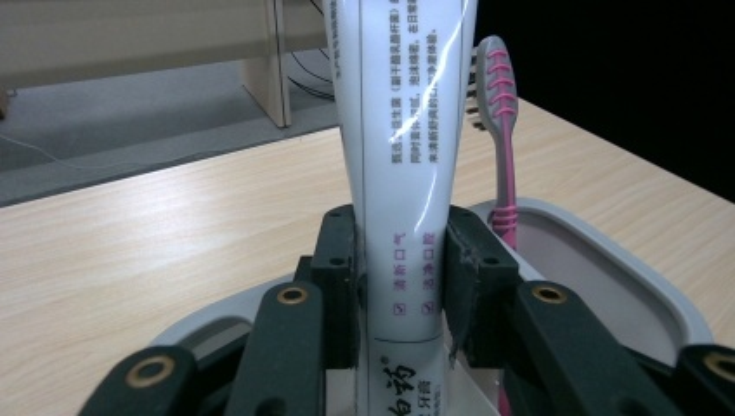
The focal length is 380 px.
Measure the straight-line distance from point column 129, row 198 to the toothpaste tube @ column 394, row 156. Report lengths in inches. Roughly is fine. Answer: 12 in
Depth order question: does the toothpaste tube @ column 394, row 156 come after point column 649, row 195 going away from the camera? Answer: no
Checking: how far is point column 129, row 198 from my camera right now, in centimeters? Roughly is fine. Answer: 30 cm
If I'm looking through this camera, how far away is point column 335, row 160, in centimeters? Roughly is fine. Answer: 36 cm
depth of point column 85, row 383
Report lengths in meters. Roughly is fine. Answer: 0.19 m
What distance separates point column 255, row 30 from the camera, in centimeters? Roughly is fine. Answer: 139 cm
